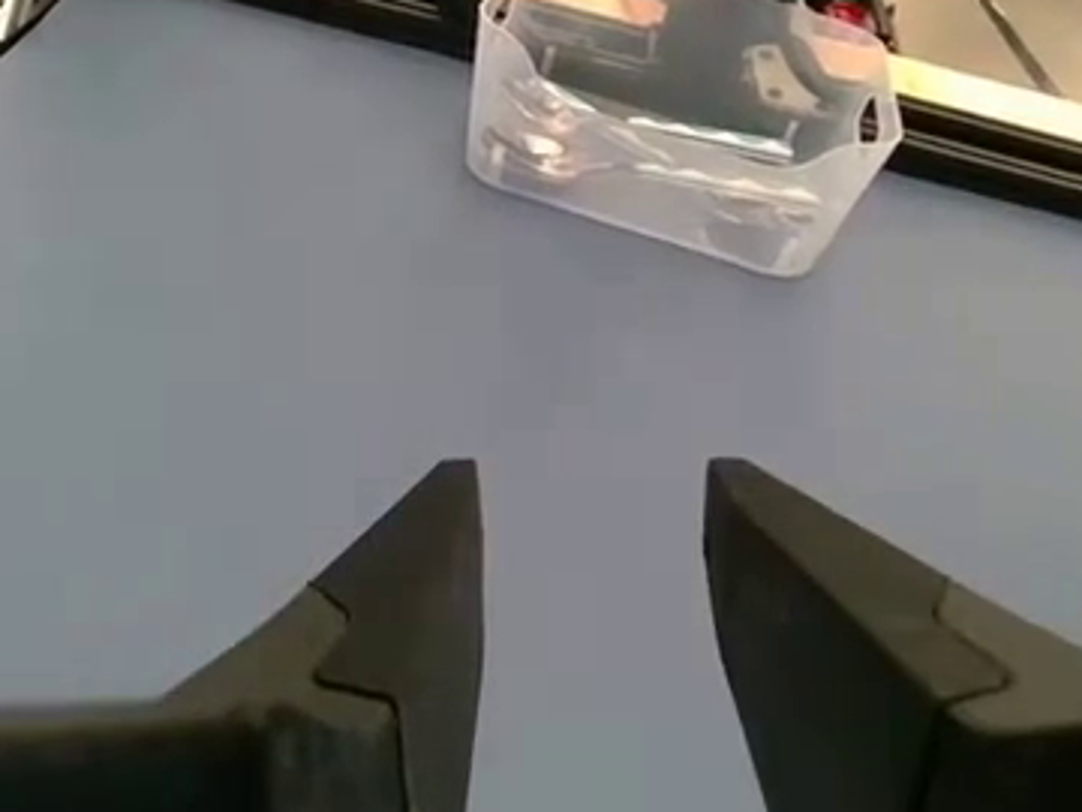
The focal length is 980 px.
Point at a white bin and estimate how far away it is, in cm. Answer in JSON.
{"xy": [683, 103], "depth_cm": 54.2}
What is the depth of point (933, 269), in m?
0.51
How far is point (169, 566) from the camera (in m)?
0.29
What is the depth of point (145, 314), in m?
0.37
